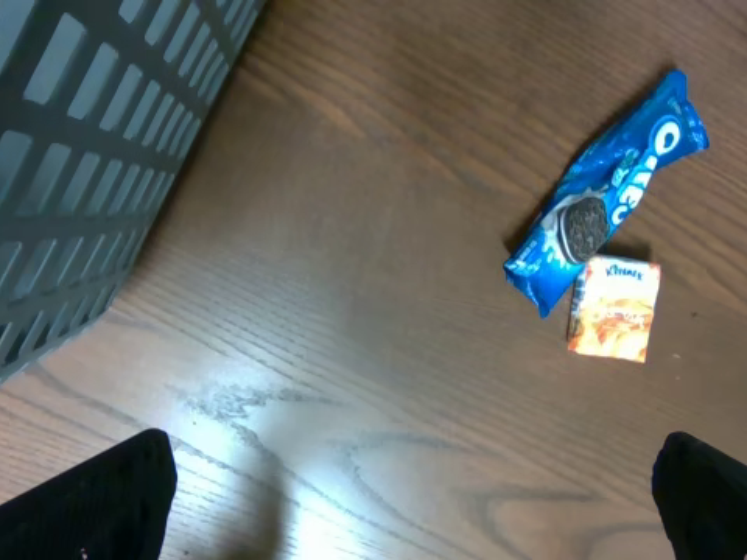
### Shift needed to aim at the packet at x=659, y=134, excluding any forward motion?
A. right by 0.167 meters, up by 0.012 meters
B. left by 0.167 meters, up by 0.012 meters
A.

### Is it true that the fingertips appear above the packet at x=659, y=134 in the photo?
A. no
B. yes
A.

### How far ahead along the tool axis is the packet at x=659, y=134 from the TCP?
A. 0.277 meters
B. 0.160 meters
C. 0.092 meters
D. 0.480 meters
A.

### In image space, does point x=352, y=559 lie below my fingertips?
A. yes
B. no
A.

